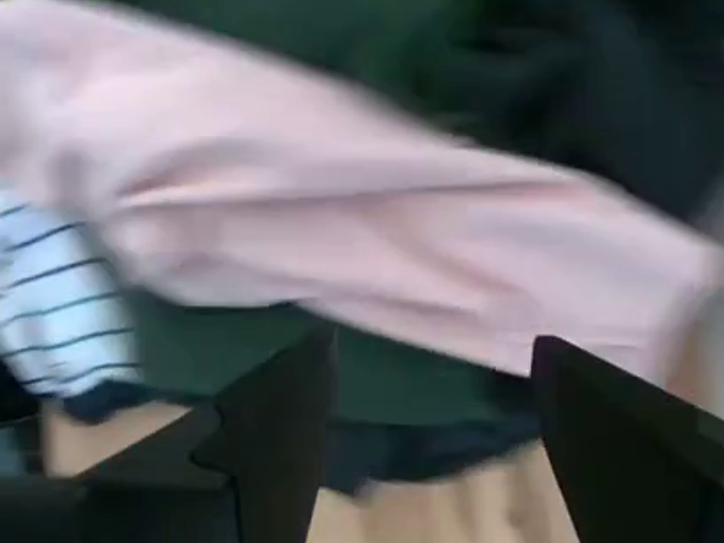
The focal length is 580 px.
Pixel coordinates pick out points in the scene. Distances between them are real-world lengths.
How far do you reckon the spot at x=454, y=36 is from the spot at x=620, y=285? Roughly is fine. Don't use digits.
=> Nine centimetres
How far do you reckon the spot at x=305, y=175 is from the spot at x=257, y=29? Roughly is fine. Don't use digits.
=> Six centimetres
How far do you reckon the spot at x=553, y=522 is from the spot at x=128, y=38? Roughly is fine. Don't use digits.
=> Thirty-four centimetres
